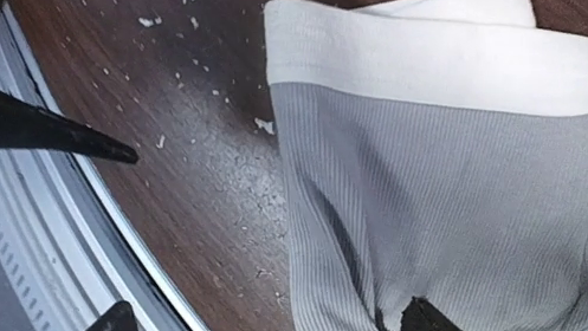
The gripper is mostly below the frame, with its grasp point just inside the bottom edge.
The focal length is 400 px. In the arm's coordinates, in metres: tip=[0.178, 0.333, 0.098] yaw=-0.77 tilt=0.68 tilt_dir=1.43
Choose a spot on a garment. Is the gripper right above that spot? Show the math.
Garment: pixel (459, 136)
Spot straight below the gripper: (339, 263)
Gap right in the picture: about 0.048 m
Gap up in the picture: about 0.049 m
Picture right, in the arm's axes = (cos(yaw), sin(yaw)) = (cos(-0.77), sin(-0.77)) = (0.718, -0.696)
Picture up, in the arm's axes = (-sin(yaw), cos(yaw)) = (0.696, 0.718)
Move = gap right * picture right + gap up * picture up = 0.048 * (0.718, -0.696) + 0.049 * (0.696, 0.718) = (0.069, 0.002) m
Goal = tip + move = (0.178, 0.333) + (0.069, 0.002) = (0.247, 0.335) m
Length of the move = sqrt(0.069^2 + 0.002^2) = 0.069 m
Lined up (within 0.02 m)? 0.069 >= 0.02, so no
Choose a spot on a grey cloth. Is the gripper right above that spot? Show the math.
Grey cloth: pixel (477, 212)
Spot straight below the gripper: (339, 263)
Gap right in the picture: about 0.055 m
Gap up in the picture: about 0.018 m
Picture right, in the arm's axes = (cos(yaw), sin(yaw)) = (cos(-0.77), sin(-0.77)) = (0.718, -0.696)
Picture up, in the arm's axes = (-sin(yaw), cos(yaw)) = (0.696, 0.718)
Move = gap right * picture right + gap up * picture up = 0.055 * (0.718, -0.696) + 0.018 * (0.696, 0.718) = (0.052, -0.025) m
Goal = tip + move = (0.178, 0.333) + (0.052, -0.025) = (0.230, 0.308) m
Length of the move = sqrt(0.052^2 + (-0.025)^2) = 0.058 m
Lined up (within 0.02 m)? 0.058 >= 0.02, so no
